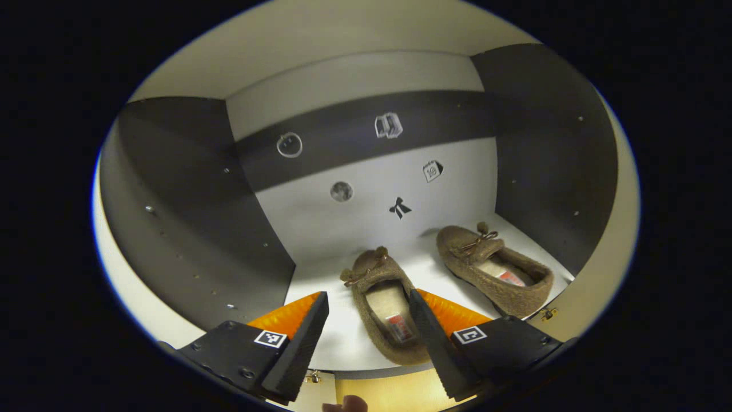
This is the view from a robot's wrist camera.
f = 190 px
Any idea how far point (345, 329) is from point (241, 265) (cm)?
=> about 18 cm
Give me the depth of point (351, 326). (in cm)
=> about 21 cm
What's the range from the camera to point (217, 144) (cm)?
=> about 20 cm
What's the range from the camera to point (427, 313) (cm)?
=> about 9 cm
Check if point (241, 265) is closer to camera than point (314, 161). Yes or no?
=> yes
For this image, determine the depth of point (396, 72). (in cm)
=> about 22 cm
